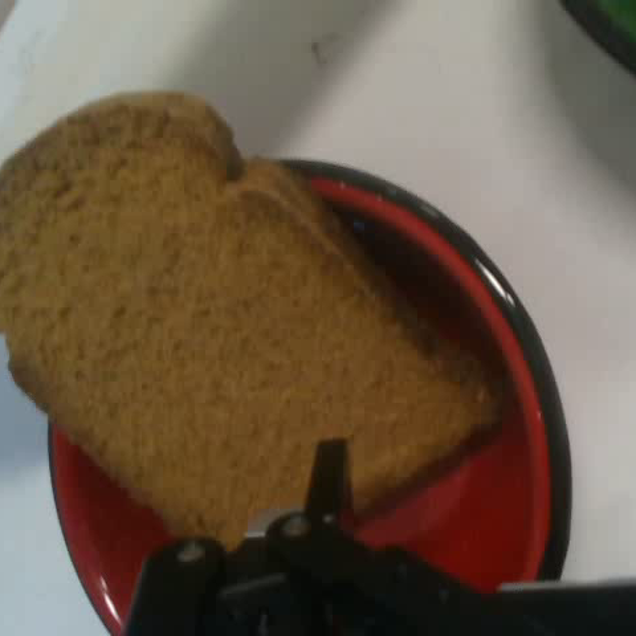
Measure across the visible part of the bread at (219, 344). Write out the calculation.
Physical size ~ 12.6 cm
Edges: (26, 146), (373, 503)
Size in pixels = sqrt((373 - 26)**2 + (503 - 146)**2) = 498 px
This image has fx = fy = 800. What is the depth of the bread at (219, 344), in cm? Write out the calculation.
Distance from the camera = focal length * physical size / size in pixels = 800 * 12.6 / 498 = 20.2 cm
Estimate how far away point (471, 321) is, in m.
0.21
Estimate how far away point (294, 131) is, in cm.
26.2
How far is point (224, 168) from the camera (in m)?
0.19
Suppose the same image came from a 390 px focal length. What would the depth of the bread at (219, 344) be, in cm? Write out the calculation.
Distance from the camera = focal length * physical size / size in pixels = 390 * 12.6 / 498 = 9.9 cm
